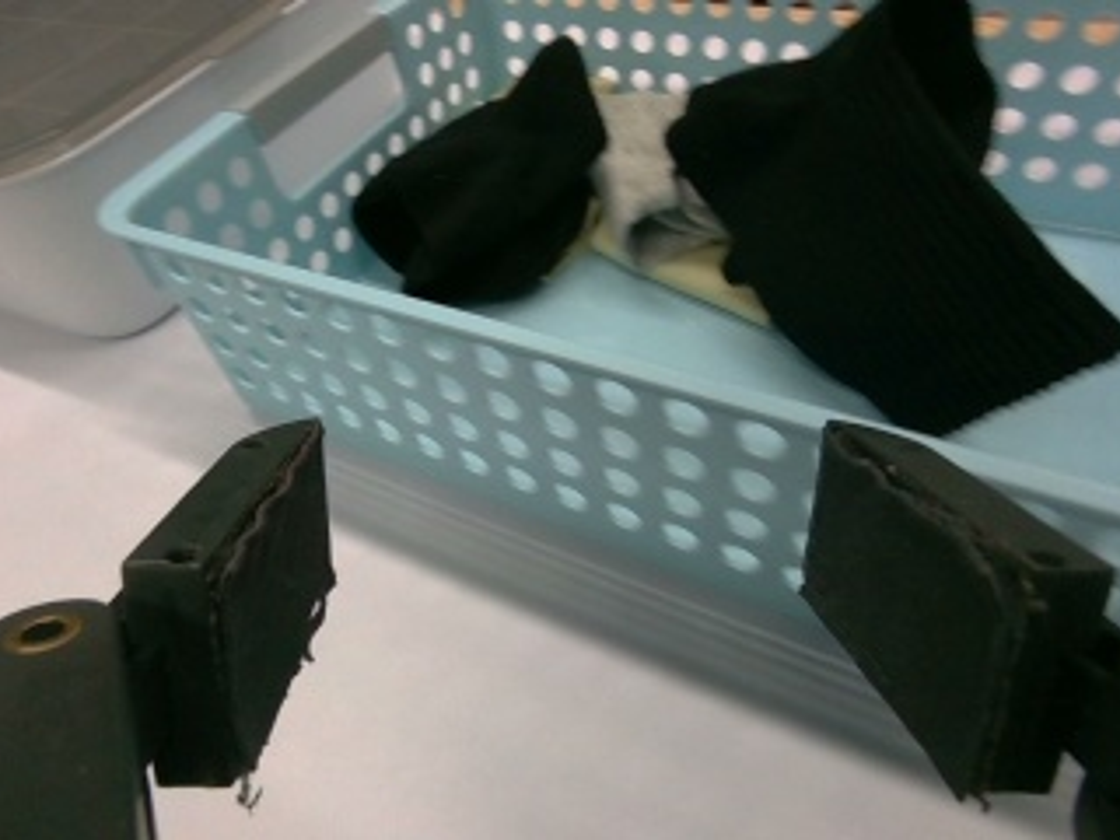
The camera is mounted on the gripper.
The socks at pixel <491, 187> is roughly 92 mm across.
